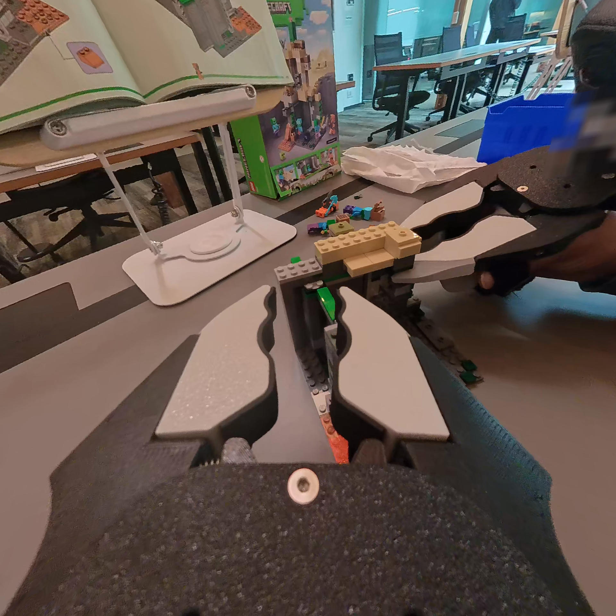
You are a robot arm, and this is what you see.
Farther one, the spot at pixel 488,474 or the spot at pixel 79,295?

spot at pixel 79,295

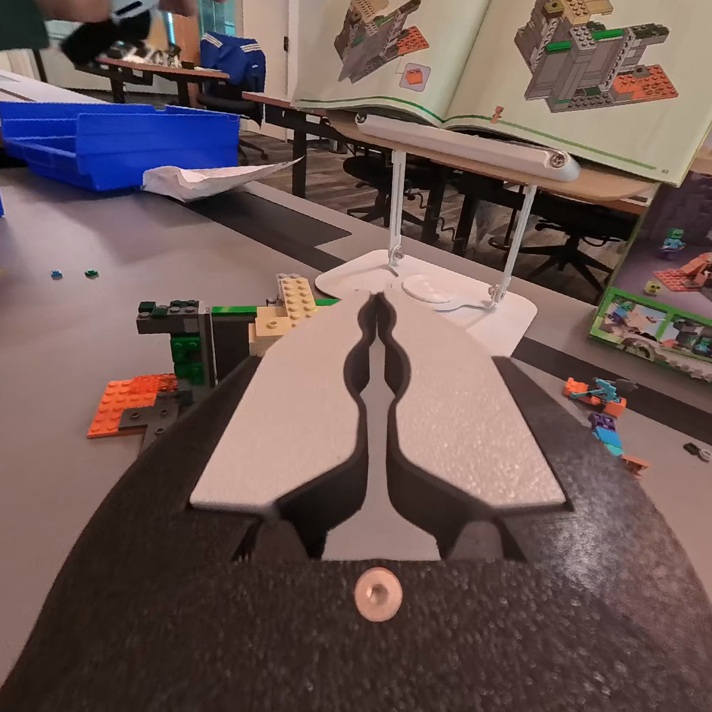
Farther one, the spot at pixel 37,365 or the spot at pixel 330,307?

spot at pixel 37,365

